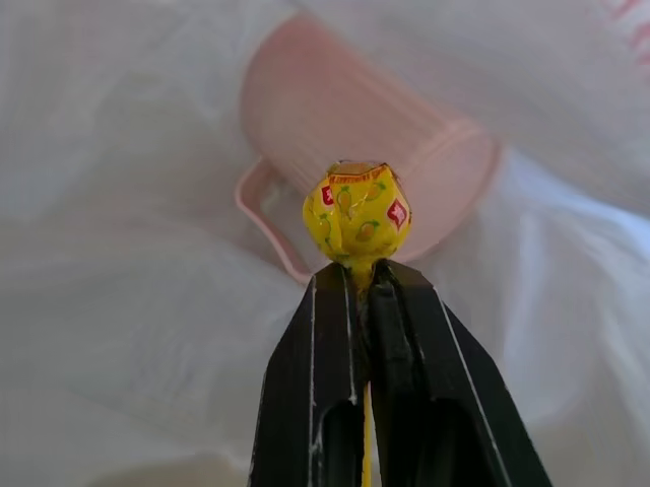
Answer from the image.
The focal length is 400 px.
Who is nearer to the camera, the point at (496, 306) or the handle? Not visible? Then just say "N/A".
Answer: The point at (496, 306).
What is the distance between the point at (303, 118) and the point at (271, 234), measured point to point? In inches, please.
Answer: 2.1 in.
